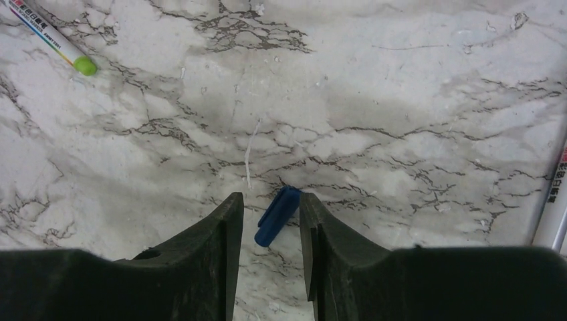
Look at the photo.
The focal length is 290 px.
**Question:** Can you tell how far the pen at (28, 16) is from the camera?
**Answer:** 7.3 inches.

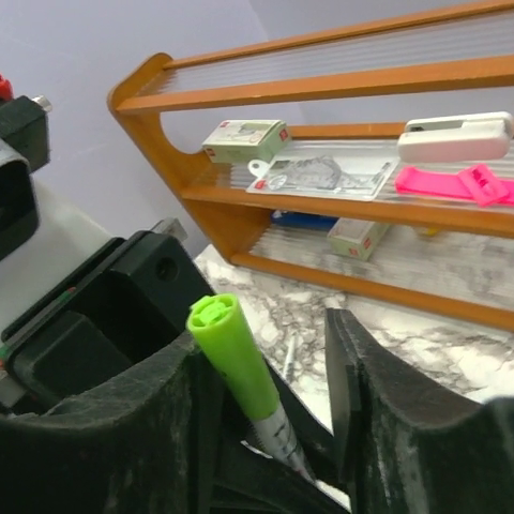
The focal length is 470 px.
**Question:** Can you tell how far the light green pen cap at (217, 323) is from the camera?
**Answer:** 4.1 inches.

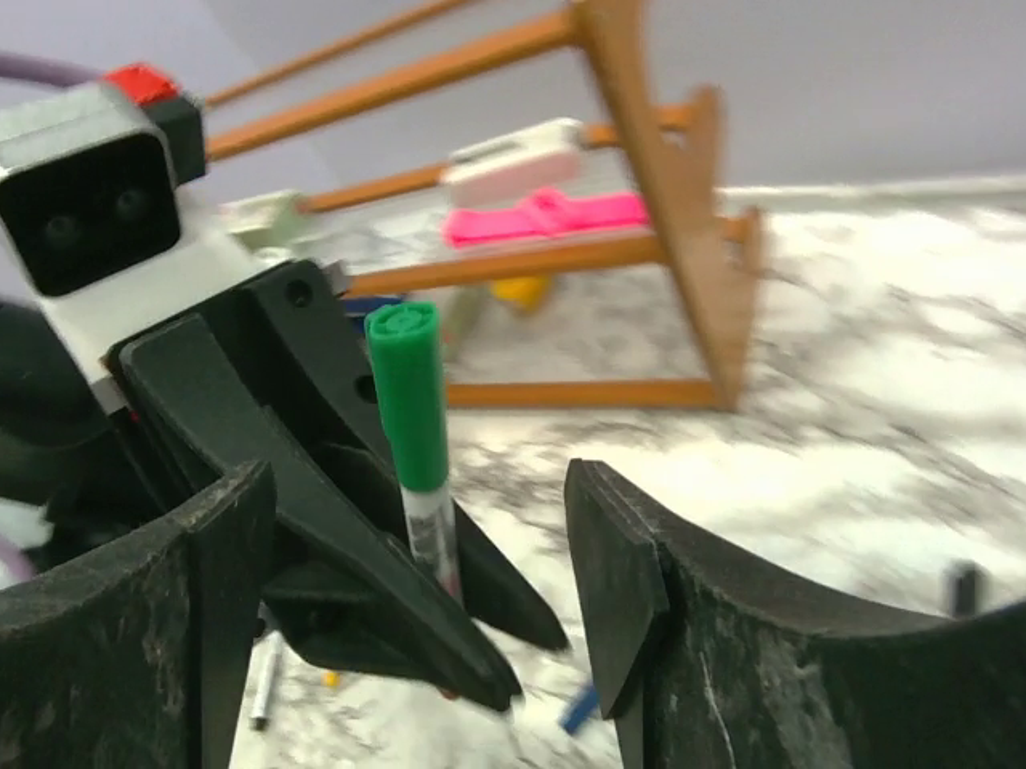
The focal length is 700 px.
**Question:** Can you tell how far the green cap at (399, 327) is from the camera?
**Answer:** 4.5 inches.

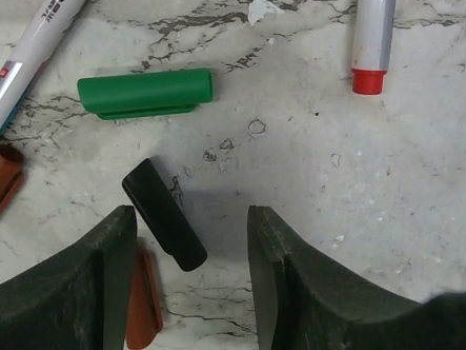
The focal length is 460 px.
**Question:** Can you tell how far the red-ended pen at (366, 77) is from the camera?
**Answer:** 5.4 inches.

